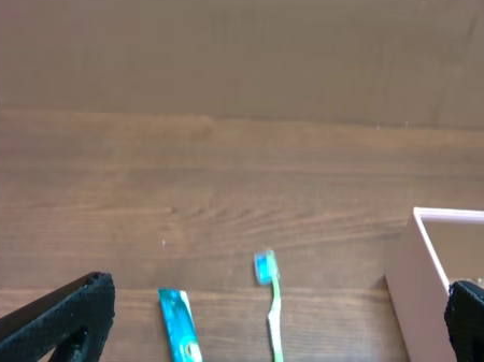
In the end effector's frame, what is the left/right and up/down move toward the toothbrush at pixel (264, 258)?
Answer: 0.6 inches to the left, then 7.2 inches down
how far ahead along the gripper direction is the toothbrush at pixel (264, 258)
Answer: 9.0 inches
